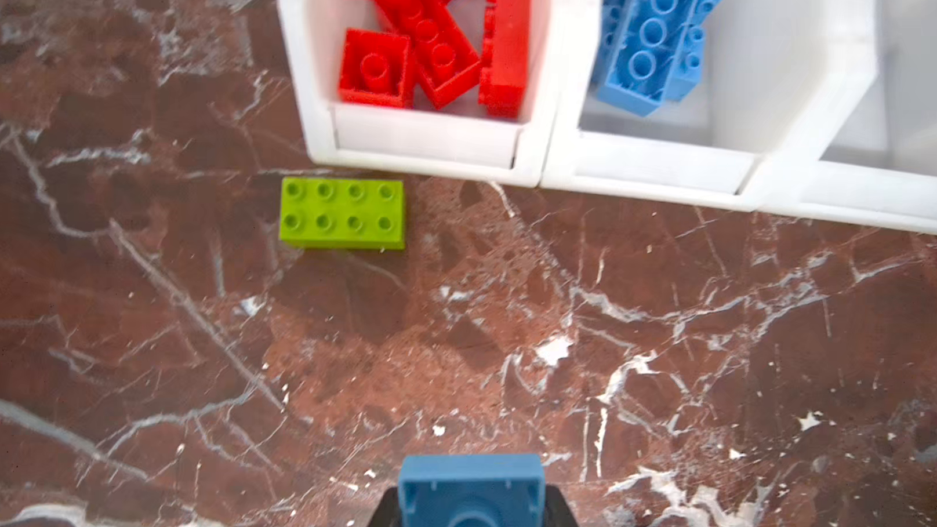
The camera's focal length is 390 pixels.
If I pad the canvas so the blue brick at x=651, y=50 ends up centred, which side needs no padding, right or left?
left
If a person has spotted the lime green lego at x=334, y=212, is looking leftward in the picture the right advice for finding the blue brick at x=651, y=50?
no
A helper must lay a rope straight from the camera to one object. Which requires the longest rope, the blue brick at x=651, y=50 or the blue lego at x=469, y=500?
the blue brick
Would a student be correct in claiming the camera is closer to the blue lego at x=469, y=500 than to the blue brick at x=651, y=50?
yes
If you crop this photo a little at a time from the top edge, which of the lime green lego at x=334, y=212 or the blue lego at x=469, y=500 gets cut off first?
the lime green lego
